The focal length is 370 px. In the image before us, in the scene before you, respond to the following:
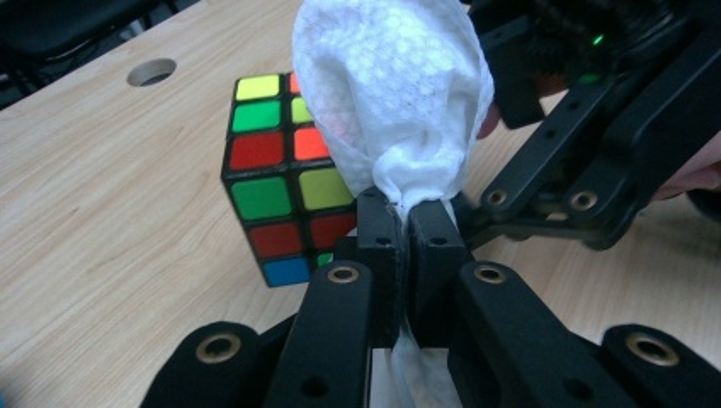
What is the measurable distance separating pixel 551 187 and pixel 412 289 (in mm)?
55

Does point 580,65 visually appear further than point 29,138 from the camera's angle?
No

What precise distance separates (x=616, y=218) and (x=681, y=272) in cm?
14.6

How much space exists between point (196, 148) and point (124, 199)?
2.48 inches

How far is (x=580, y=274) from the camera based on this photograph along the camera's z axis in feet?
0.647

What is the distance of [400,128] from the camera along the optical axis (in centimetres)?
9.2

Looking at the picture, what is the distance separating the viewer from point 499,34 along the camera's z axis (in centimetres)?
13.6

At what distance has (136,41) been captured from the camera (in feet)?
1.363

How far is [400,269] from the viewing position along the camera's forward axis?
85 mm

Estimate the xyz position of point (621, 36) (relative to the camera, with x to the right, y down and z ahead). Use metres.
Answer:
(0.072, -0.047, 0.101)

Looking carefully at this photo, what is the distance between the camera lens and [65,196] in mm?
273

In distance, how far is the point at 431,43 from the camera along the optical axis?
0.091m

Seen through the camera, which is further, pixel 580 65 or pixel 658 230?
pixel 658 230

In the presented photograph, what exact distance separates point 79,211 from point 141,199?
0.046 meters

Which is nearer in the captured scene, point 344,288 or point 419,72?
point 344,288

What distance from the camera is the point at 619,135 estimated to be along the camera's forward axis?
90 mm

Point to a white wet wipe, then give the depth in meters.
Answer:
(391, 94), 0.091 meters

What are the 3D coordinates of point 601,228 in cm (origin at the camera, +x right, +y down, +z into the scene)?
(6.0, 0.6, 9.2)
